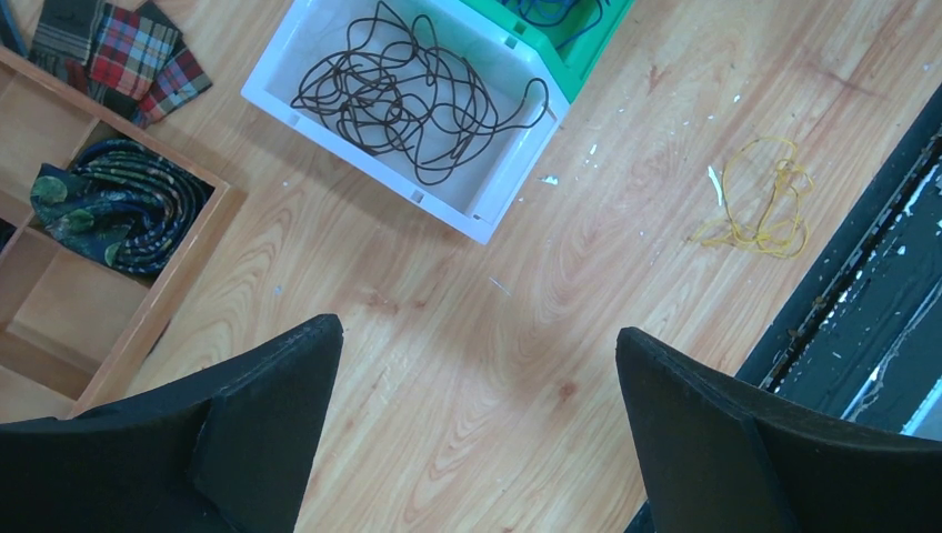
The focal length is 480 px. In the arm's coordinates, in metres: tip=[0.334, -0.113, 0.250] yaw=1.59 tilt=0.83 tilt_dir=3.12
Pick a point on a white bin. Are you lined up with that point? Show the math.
White bin: at (469, 200)
Spot straight below the gripper: (470, 282)
Offset right in the picture ≈ -0.002 m
Offset up in the picture ≈ 0.063 m
Picture right, in the arm's axes = (cos(yaw), sin(yaw)) = (cos(1.59), sin(1.59)) = (-0.019, 1.000)
Picture up, in the arm's axes = (-sin(yaw), cos(yaw)) = (-1.000, -0.019)
Move = offset right * picture right + offset up * picture up = -0.002 * (-0.019, 1.000) + 0.063 * (-1.000, -0.019) = (-0.063, -0.003) m
Target = tip + move = (0.334, -0.113) + (-0.063, -0.003) = (0.271, -0.116) m
Distance to move = sqrt((-0.063)^2 + (-0.003)^2) = 0.063 m
Lined up (within 0.02 m)? 0.063 >= 0.02, so no
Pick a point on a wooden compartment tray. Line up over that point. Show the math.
Wooden compartment tray: at (87, 315)
Spot straight below the gripper: (470, 282)
Offset right in the picture ≈ -0.283 m
Offset up in the picture ≈ -0.027 m
Picture right, in the arm's axes = (cos(yaw), sin(yaw)) = (cos(1.59), sin(1.59)) = (-0.019, 1.000)
Picture up, in the arm's axes = (-sin(yaw), cos(yaw)) = (-1.000, -0.019)
Move = offset right * picture right + offset up * picture up = -0.283 * (-0.019, 1.000) + (-0.027) * (-1.000, -0.019) = (0.032, -0.282) m
Target = tip + move = (0.334, -0.113) + (0.032, -0.282) = (0.366, -0.395) m
Distance to move = sqrt(0.032^2 + (-0.282)^2) = 0.284 m
Lined up already (within 0.02 m)? 0.284 >= 0.02, so no
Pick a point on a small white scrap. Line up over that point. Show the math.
Small white scrap: at (711, 171)
Spot straight below the gripper: (470, 282)
Offset right in the picture ≈ 0.196 m
Offset up in the picture ≈ 0.093 m
Picture right, in the arm's axes = (cos(yaw), sin(yaw)) = (cos(1.59), sin(1.59)) = (-0.019, 1.000)
Picture up, in the arm's axes = (-sin(yaw), cos(yaw)) = (-1.000, -0.019)
Move = offset right * picture right + offset up * picture up = 0.196 * (-0.019, 1.000) + 0.093 * (-1.000, -0.019) = (-0.097, 0.194) m
Target = tip + move = (0.334, -0.113) + (-0.097, 0.194) = (0.237, 0.081) m
Distance to move = sqrt((-0.097)^2 + 0.194^2) = 0.217 m
Lined up already (within 0.02 m)? 0.217 >= 0.02, so no
